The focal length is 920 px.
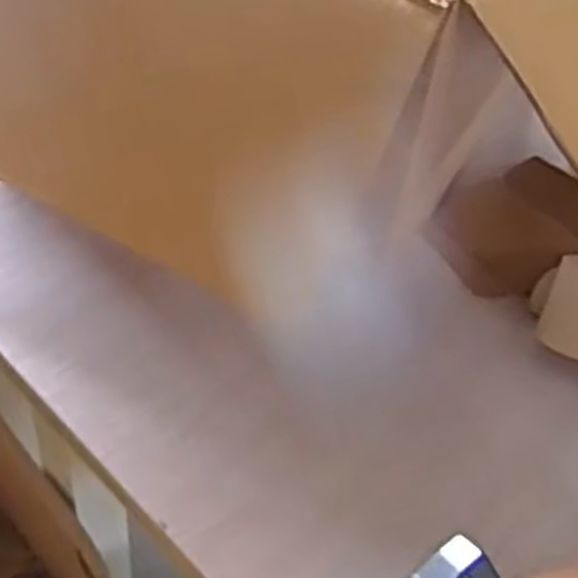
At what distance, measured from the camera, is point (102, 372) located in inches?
21.99

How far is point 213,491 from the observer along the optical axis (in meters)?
0.52

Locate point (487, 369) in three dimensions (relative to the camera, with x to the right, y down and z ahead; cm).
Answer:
(12.0, 4.8, 56.8)

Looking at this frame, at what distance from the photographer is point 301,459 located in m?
0.54

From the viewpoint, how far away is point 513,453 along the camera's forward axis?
1.771 feet

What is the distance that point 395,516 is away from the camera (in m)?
0.52

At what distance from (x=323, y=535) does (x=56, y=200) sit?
9.95 inches

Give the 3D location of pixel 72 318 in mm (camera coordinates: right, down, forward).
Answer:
(-136, 17, 579)

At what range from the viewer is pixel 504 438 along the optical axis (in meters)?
0.55

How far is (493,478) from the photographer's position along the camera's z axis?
53.2cm

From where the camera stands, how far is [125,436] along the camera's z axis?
53.3 centimetres

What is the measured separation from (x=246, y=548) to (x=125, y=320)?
16.2cm

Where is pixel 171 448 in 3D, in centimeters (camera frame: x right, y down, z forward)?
(-6.7, 9.0, 53.7)

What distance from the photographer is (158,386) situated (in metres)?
0.56
